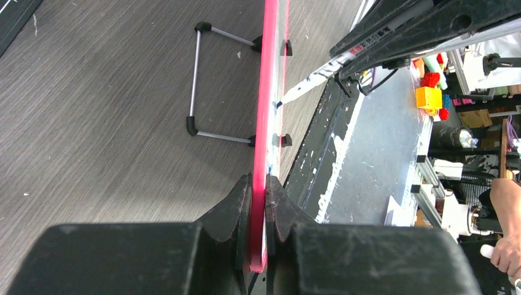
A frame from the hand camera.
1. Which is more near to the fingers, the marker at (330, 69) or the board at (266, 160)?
board
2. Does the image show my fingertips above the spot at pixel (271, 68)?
no
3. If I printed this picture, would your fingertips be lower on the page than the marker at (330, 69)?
yes
